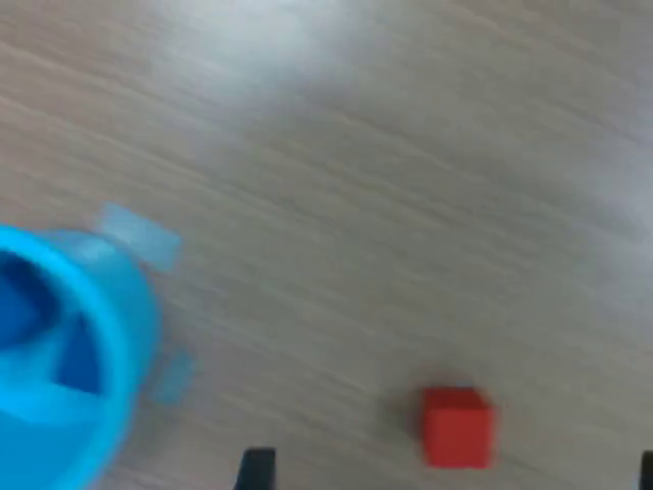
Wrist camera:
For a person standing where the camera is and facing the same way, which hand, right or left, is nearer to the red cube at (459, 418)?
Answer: right
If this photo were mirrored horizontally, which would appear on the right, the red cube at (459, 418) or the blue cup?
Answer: the blue cup
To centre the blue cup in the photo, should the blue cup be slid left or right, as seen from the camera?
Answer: right
